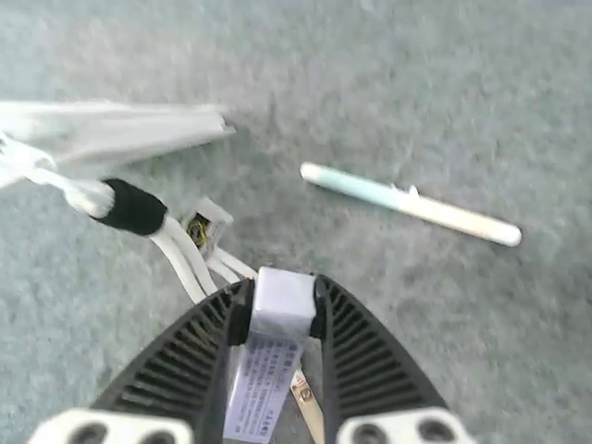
Give me the range from the camera to the printed sleeve at <278, 306>.

0.12 metres.

How far away does pixel <130, 320> sit from the point where this was shot?

0.31 metres.

Please report the distance between the lens and pixel <85, 30>.

0.43 metres.

Please determine how far apart the printed sleeve at <278, 306> and pixel <173, 317> are.

0.20 metres.

Next, the distance between pixel <487, 350> and pixel <371, 34>.

0.25 metres.

For this image, is the camera closer to pixel <487, 350> or not, when compared with pixel <371, 34>?

Yes.

Pixel <173, 25> — depth?

0.40 metres.

Of the two, pixel <173, 317> and pixel <529, 259>, which is closest to the camera?

Pixel <529, 259>.

